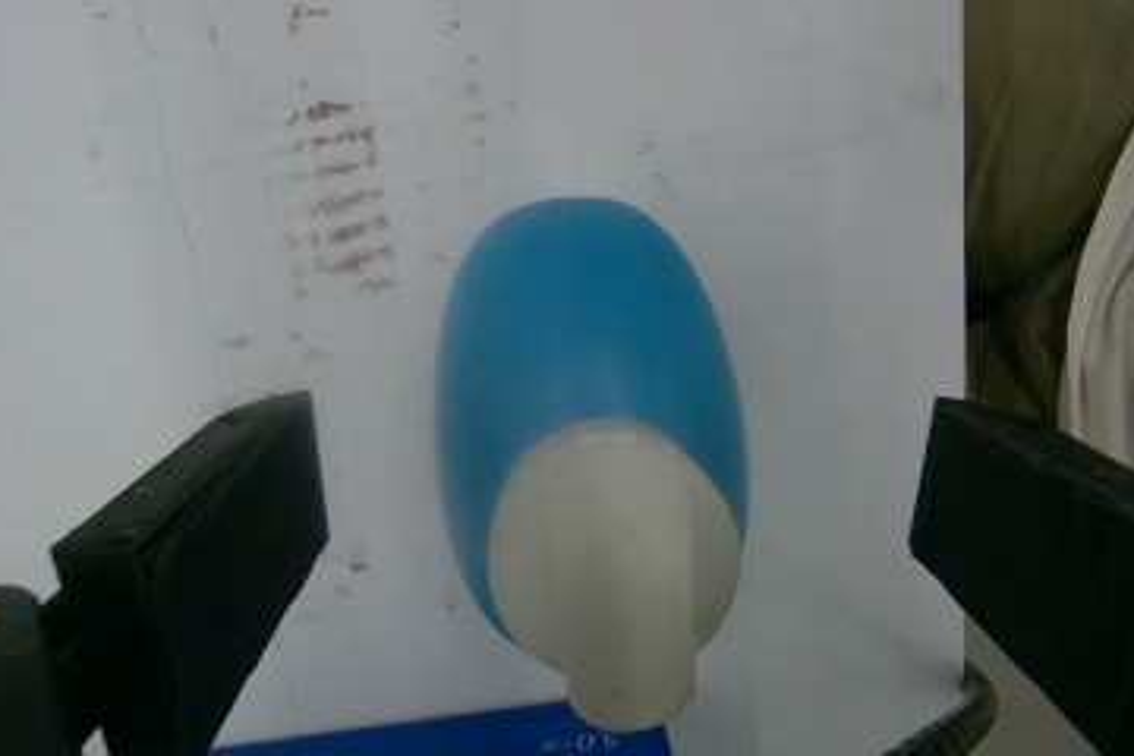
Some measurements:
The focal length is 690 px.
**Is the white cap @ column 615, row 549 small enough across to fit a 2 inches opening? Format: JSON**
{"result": true}

